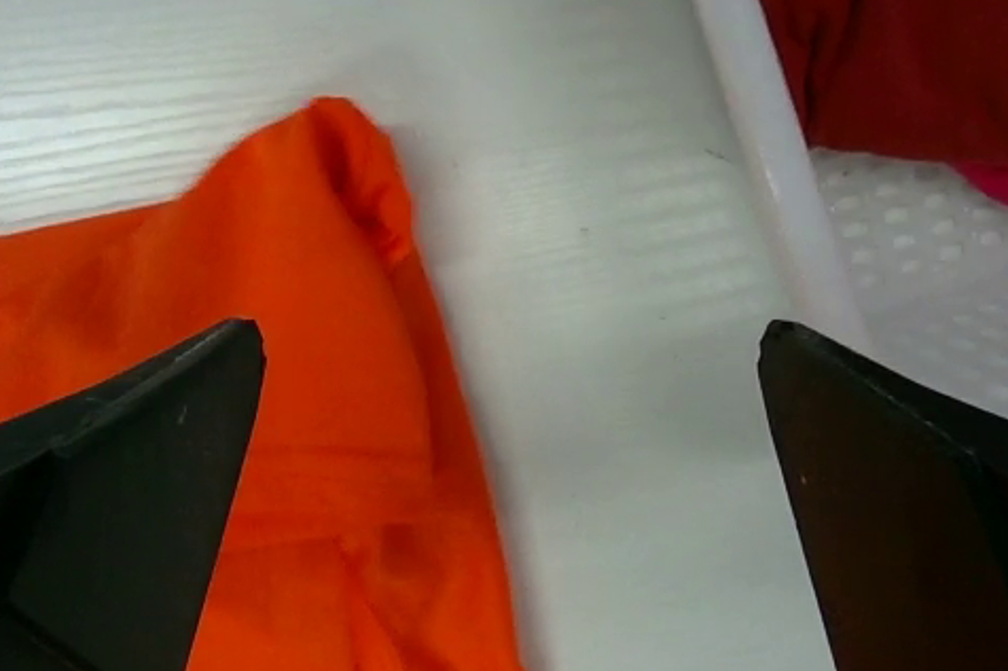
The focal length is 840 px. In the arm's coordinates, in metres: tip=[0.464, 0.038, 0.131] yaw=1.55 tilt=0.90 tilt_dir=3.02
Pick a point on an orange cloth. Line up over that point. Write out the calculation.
Orange cloth: at (358, 608)
Where the gripper would land: (462, 300)
Error right in the picture ≈ -0.034 m
Error up in the picture ≈ -0.098 m
Picture right, in the arm's axes = (cos(yaw), sin(yaw)) = (cos(1.55), sin(1.55)) = (0.021, 1.000)
Picture up, in the arm's axes = (-sin(yaw), cos(yaw)) = (-1.000, 0.021)
Move = error right · picture right + error up · picture up = -0.034 · (0.021, 1.000) + (-0.098) · (-1.000, 0.021) = (0.097, -0.036) m
Goal = tip + move = (0.464, 0.038) + (0.097, -0.036) = (0.561, 0.002) m
Length of the move = √(0.097² + (-0.036)²) = 0.103 m
Lined up before moving (within 0.02 m)? 0.103 ≥ 0.02, so no
